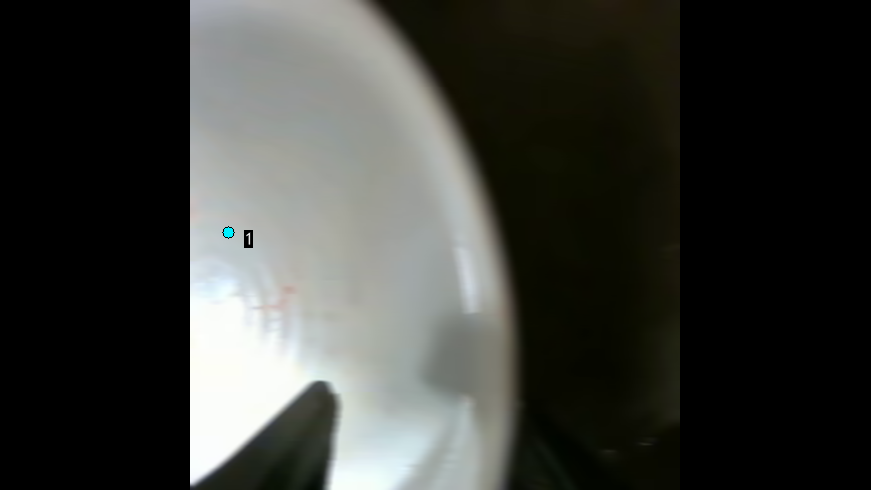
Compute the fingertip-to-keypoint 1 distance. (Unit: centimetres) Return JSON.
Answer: {"result_cm": 7.2}
